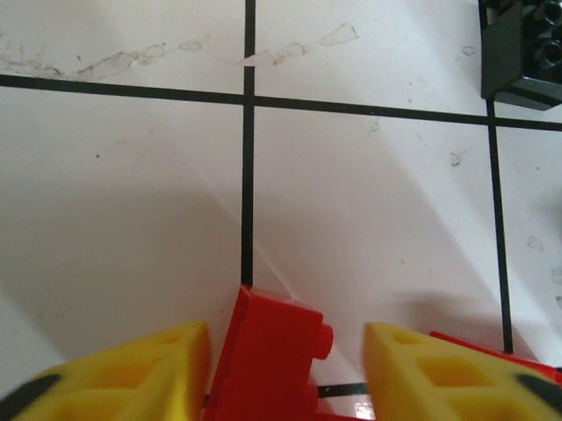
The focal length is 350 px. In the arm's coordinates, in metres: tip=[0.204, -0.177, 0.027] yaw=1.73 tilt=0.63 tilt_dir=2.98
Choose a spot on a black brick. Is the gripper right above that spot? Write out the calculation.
Black brick: at (522, 53)
Going straight down, the gripper lands at: (284, 338)
Error right in the image ≈ 0.089 m
Error up in the image ≈ 0.095 m
Image right, in the arm's axes = (cos(yaw), sin(yaw)) = (cos(1.73), sin(1.73)) = (-0.159, 0.987)
Image up, in the arm's axes = (-sin(yaw), cos(yaw)) = (-0.987, -0.159)
Move = error right · image right + error up · image up = 0.089 · (-0.159, 0.987) + 0.095 · (-0.987, -0.159) = (-0.108, 0.073) m
New position = tip + move = (0.204, -0.177) + (-0.108, 0.073) = (0.096, -0.104) m
Length of the move = √((-0.108)² + 0.073²) = 0.130 m
Lined up (within 0.02 m)? 0.130 ≥ 0.02, so no
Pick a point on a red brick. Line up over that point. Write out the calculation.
Red brick: at (268, 359)
Going straight down, the gripper lands at: (284, 338)
Error right in the image ≈ -0.007 m
Error up in the image ≈ -0.003 m
Image right, in the arm's axes = (cos(yaw), sin(yaw)) = (cos(1.73), sin(1.73)) = (-0.159, 0.987)
Image up, in the arm's axes = (-sin(yaw), cos(yaw)) = (-0.987, -0.159)
Move = error right · image right + error up · image up = -0.007 · (-0.159, 0.987) + (-0.003) · (-0.987, -0.159) = (0.004, -0.006) m
New position = tip + move = (0.204, -0.177) + (0.004, -0.006) = (0.208, -0.183) m
Length of the move = √(0.004² + (-0.006)²) = 0.007 m
Lined up already (within 0.02 m)? 0.007 < 0.02, so yes
